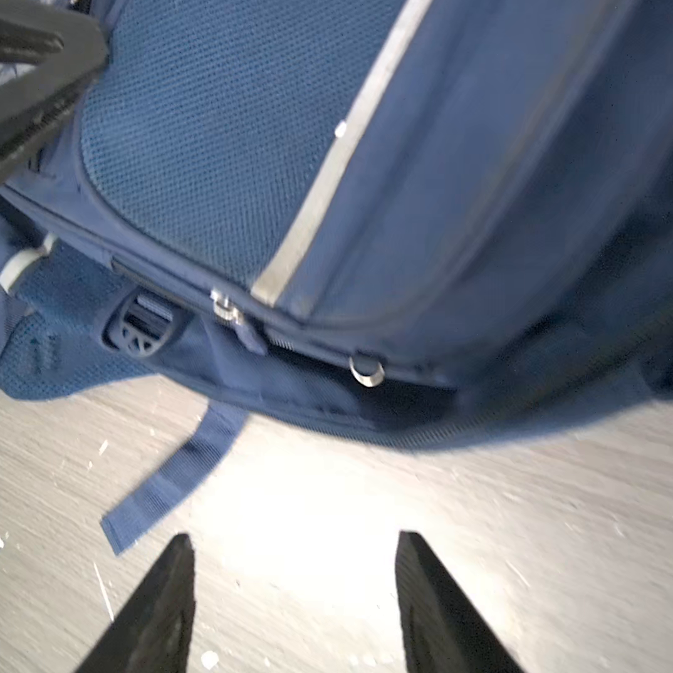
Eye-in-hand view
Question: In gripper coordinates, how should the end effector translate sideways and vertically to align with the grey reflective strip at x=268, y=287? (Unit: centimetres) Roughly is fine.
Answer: left by 1 centimetre and up by 3 centimetres

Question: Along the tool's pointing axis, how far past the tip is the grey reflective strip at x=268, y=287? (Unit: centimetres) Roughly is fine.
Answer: ~7 centimetres

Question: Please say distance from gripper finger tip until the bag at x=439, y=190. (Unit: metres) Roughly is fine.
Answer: ~0.10 metres

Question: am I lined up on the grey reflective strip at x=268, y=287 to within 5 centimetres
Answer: yes

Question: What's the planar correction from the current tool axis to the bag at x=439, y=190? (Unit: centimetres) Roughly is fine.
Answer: right by 4 centimetres, up by 6 centimetres

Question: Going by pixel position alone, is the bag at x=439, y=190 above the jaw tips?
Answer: yes

